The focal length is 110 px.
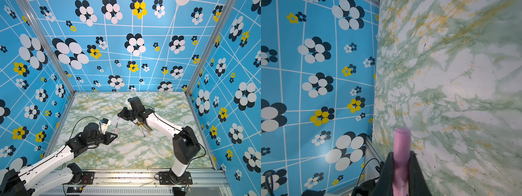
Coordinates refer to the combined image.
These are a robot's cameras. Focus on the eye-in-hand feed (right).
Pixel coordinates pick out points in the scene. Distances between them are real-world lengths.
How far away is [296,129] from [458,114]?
2.101 ft

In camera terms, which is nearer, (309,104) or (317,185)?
(309,104)

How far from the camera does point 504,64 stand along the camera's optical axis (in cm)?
16.4

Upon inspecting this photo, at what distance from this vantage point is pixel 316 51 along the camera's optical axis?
0.501 m

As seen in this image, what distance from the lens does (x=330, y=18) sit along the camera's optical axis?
50.4 cm

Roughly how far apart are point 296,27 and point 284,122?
0.362 meters

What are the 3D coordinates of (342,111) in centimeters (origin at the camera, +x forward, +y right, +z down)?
(60.6, -25.9, 6.6)

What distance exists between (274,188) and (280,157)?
136 mm

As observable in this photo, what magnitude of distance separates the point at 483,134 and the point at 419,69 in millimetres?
210

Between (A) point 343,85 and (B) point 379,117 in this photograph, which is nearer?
(B) point 379,117

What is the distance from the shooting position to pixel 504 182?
169 millimetres

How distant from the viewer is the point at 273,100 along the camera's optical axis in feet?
1.517

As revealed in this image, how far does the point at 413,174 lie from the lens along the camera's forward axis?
2.64 inches

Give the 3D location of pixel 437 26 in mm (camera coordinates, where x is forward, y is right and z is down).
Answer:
(266, 117, -170)

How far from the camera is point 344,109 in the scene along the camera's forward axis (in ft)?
2.005

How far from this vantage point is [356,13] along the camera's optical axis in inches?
21.82

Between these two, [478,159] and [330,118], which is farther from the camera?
[330,118]

